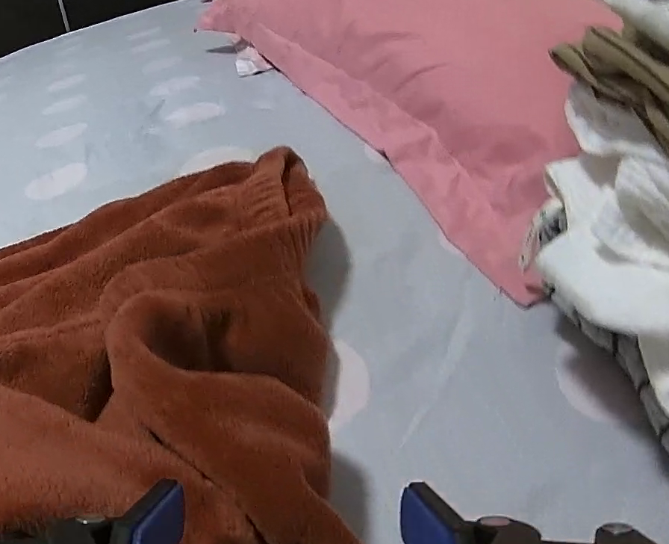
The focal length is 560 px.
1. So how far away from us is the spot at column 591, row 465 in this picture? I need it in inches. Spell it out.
ten inches
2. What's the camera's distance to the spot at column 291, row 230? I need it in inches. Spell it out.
twelve inches
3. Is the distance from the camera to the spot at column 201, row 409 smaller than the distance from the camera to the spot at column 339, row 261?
yes
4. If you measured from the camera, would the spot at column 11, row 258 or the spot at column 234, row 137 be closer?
the spot at column 11, row 258
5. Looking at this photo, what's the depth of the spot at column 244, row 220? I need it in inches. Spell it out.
fourteen inches
